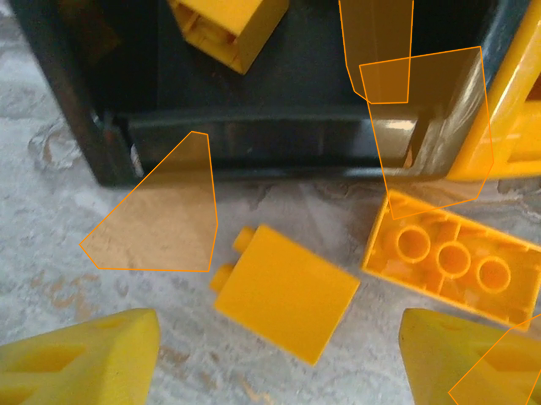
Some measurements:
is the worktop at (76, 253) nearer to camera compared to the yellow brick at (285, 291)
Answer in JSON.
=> {"estimate": false}
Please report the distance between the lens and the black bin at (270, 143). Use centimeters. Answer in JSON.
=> {"estimate_cm": 10.7}
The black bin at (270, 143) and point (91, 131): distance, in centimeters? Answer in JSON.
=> {"estimate_cm": 5.3}
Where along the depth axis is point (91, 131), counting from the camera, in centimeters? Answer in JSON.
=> {"estimate_cm": 9.5}
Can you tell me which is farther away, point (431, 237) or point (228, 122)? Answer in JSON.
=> {"estimate": "point (431, 237)"}
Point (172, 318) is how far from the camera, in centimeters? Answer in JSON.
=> {"estimate_cm": 13.5}
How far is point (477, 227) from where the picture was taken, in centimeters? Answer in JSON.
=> {"estimate_cm": 12.1}
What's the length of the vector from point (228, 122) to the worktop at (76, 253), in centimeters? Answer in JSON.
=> {"estimate_cm": 8.9}
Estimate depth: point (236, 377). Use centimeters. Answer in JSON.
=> {"estimate_cm": 13.4}
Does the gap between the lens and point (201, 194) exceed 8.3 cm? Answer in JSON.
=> {"estimate": true}
